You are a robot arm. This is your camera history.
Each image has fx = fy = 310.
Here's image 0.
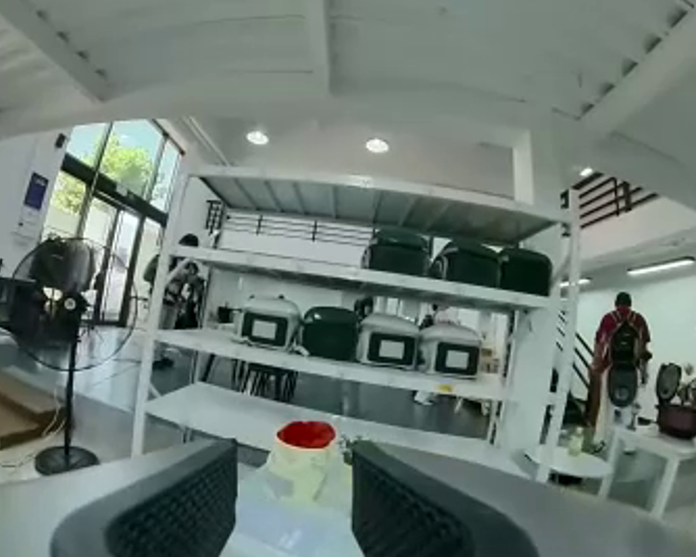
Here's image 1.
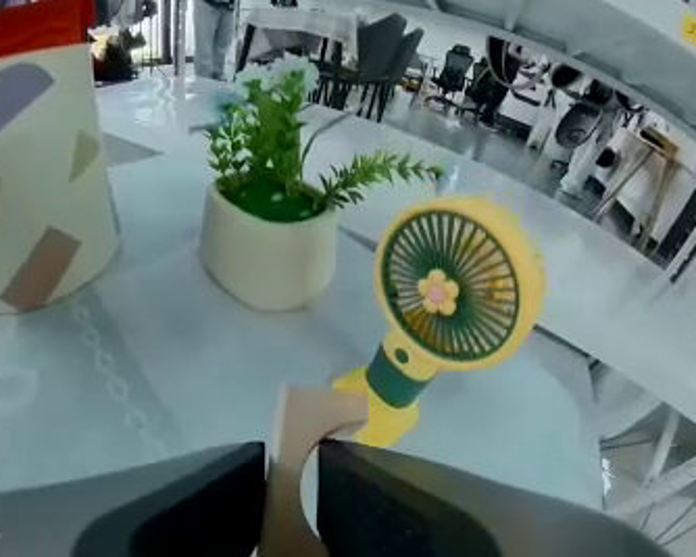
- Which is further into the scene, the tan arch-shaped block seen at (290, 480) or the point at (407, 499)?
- The tan arch-shaped block seen at (290, 480)
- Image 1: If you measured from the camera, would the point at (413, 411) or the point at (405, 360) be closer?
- The point at (405, 360)
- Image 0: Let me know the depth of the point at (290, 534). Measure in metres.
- Approximately 0.66 m
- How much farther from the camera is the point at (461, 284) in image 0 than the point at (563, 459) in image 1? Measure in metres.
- 1.14 m
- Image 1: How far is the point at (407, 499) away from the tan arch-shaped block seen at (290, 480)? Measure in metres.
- Approximately 0.04 m
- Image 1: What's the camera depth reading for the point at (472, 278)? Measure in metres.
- Approximately 0.13 m
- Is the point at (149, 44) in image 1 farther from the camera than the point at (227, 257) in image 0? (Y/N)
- Y
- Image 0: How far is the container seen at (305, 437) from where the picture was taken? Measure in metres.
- Approximately 0.98 m
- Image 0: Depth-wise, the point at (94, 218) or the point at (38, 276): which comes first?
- The point at (38, 276)
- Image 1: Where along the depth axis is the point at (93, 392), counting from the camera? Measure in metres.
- Approximately 0.16 m
